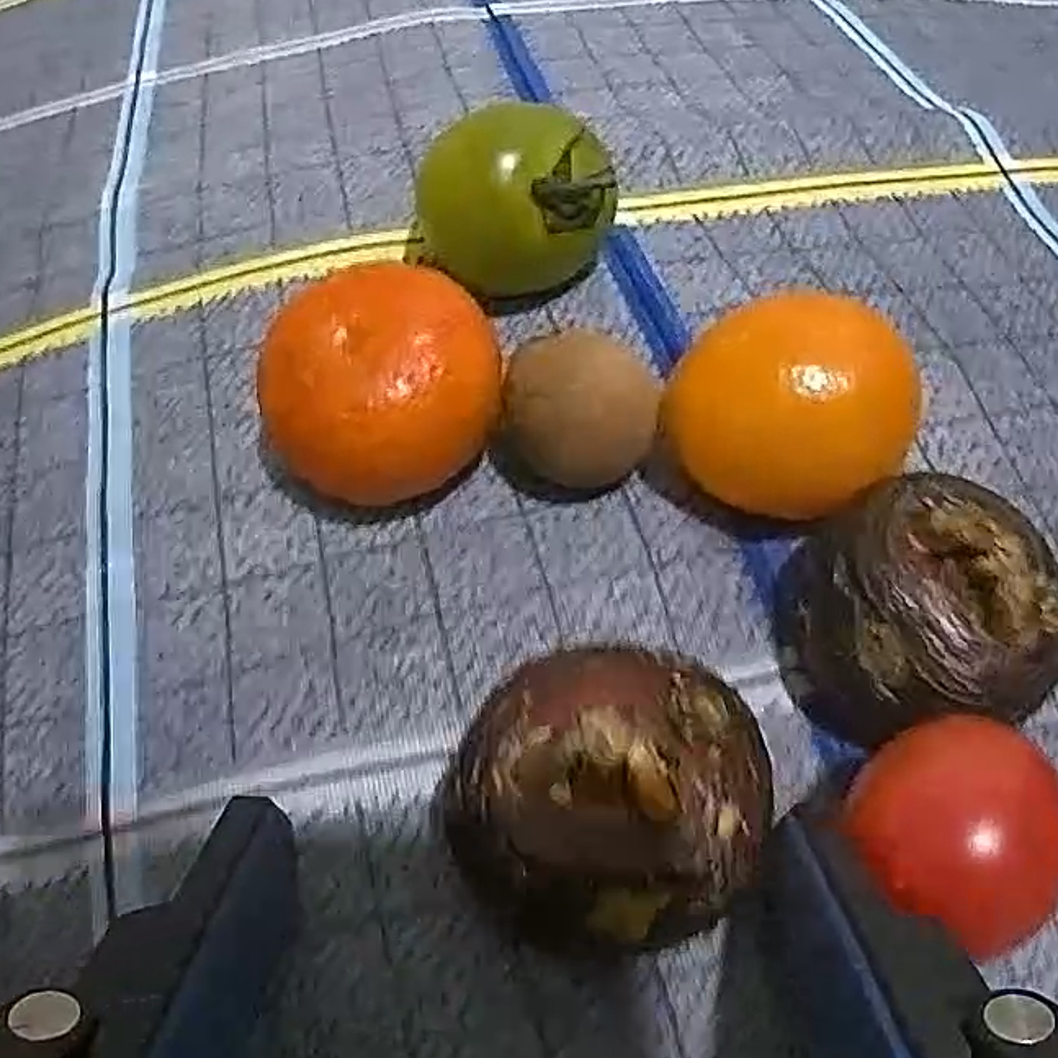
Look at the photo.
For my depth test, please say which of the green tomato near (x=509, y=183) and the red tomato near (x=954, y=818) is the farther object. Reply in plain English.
the green tomato
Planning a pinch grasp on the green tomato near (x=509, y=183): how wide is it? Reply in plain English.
About 35 mm, judging by the image.
